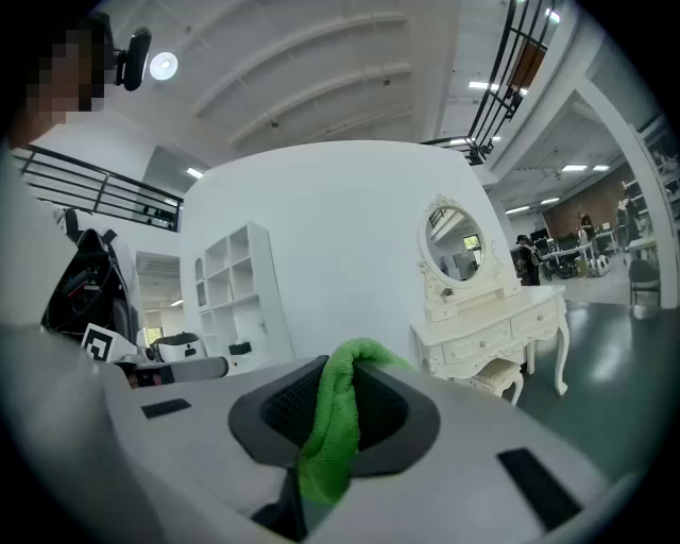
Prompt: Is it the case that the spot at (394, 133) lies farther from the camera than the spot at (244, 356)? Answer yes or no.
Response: yes

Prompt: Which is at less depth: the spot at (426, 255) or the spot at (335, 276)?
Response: the spot at (426, 255)

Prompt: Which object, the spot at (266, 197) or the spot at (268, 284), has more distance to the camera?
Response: the spot at (266, 197)

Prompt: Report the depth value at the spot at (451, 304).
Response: 0.90 metres

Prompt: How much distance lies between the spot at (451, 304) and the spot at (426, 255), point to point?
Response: 0.38 metres

